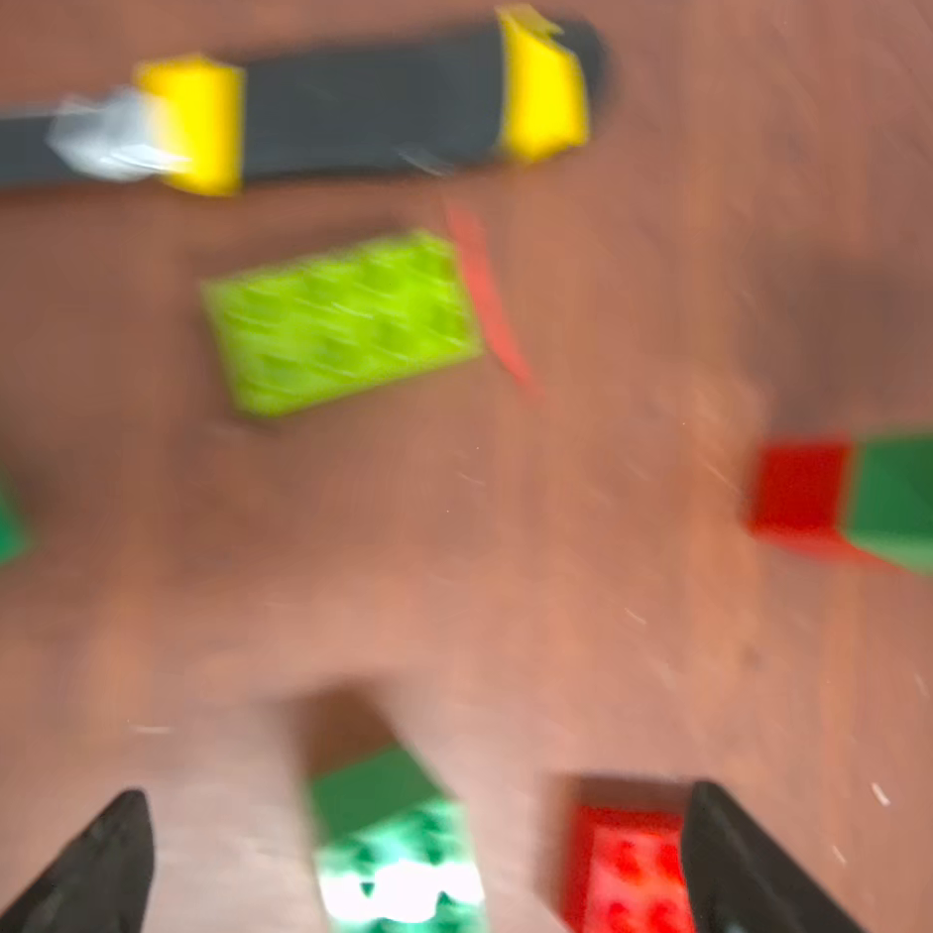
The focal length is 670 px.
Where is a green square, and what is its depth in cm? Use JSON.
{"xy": [397, 865], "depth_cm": 15.1}
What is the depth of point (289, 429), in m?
0.19
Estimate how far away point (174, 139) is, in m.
0.17
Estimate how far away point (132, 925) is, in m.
0.09
